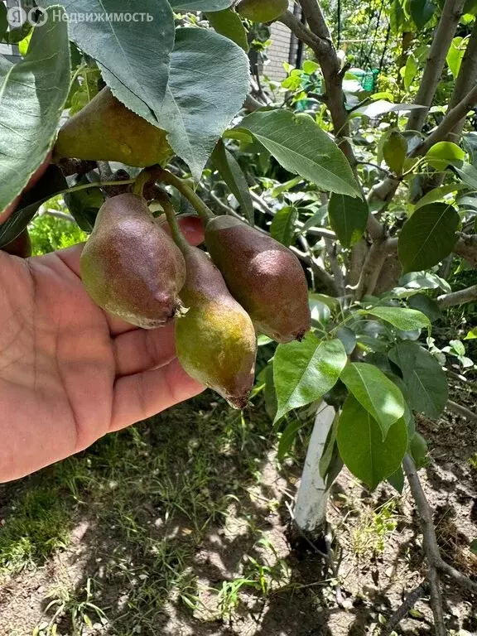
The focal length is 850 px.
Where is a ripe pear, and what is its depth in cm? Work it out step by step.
Location: (215, 333)
Endpoints: (190, 247), (235, 407)
Apparent size = √((235 - 190)² + (407 - 247)²) = 166 px
Actual size ≈ 7.4 cm
Distance from the camera = focal length · actual size / apparent size = 850 · 7.4 / 166 = 37.9 cm
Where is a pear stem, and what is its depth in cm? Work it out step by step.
Location: (95, 185)
Endpoints: (56, 192), (135, 180)
Apparent size = √((135 - 56)² + (192 - 180)²) = 80 px
Actual size ≈ 3.8 cm
Distance from the camera = focal length · actual size / apparent size = 850 · 3.8 / 80 = 40.4 cm
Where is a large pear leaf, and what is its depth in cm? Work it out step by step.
Location: (203, 94)
Endpoints: (195, 177), (213, 31)
Apparent size = √((213 - 195)² + (177 - 31)²) = 147 px
Actual size ≈ 6.0 cm
Distance from the camera = focal length · actual size / apparent size = 850 · 6.0 / 147 = 34.7 cm
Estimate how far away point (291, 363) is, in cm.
47.2
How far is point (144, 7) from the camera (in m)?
0.330
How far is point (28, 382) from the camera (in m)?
0.549
